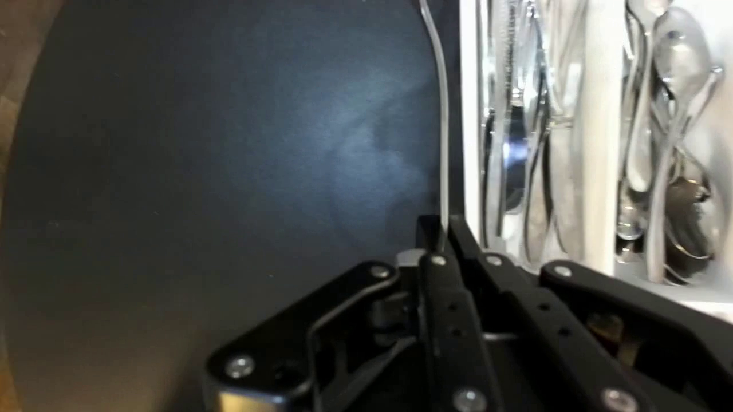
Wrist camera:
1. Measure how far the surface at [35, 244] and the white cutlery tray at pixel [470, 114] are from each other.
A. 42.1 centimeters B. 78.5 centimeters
A
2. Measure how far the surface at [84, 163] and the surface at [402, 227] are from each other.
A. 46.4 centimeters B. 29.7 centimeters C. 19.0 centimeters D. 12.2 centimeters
B
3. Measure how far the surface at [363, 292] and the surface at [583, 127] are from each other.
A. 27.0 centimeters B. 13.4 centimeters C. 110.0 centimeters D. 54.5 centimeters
A
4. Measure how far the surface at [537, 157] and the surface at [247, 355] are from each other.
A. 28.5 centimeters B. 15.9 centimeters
A
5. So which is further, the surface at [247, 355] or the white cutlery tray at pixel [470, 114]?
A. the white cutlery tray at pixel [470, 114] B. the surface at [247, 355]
A
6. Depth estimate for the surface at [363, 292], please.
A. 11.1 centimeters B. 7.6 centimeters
A
